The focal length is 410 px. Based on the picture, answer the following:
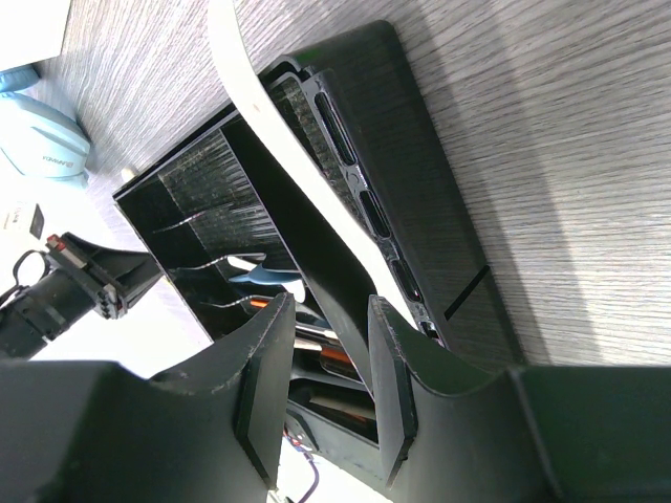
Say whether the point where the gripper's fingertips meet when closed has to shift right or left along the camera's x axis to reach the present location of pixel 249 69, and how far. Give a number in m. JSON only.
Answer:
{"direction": "left", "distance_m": 0.026}

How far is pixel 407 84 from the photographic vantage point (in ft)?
0.505

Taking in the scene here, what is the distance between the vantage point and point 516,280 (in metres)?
0.177

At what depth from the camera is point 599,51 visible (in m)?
0.113

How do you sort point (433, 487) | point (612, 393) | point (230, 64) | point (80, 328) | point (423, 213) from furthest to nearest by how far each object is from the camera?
point (80, 328) > point (423, 213) > point (230, 64) > point (433, 487) > point (612, 393)

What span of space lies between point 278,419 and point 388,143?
9.8 centimetres

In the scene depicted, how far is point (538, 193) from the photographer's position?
148 millimetres

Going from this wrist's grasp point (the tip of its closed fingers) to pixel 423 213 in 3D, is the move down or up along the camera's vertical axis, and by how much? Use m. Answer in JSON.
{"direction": "up", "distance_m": 0.032}

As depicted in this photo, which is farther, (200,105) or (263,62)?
(200,105)

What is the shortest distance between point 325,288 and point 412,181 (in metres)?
0.083

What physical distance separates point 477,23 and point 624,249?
90 millimetres

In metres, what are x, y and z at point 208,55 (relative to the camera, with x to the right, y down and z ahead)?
(-0.076, -0.115, 0.239)

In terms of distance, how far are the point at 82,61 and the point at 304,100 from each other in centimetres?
35.2

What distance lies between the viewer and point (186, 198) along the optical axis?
0.378 meters

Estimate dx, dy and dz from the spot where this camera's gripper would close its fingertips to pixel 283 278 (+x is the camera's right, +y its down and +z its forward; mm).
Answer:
(-31, -1, 113)

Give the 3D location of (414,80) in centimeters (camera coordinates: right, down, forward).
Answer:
(3.0, -6.5, 15.6)

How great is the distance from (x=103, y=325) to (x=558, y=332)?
2.665 ft

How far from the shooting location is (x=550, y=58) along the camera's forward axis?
4.79 inches

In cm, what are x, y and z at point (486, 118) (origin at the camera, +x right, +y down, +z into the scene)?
(5.3, -4.7, 14.6)

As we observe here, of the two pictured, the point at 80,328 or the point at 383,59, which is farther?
the point at 80,328

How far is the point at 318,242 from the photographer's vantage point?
212 millimetres

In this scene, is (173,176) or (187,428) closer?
(187,428)

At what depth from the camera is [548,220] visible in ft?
0.496

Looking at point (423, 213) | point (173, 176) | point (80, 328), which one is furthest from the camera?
point (80, 328)

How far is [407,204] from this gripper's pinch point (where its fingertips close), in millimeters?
45

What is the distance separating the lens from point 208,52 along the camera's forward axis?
0.779 feet

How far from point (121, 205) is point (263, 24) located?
250 mm
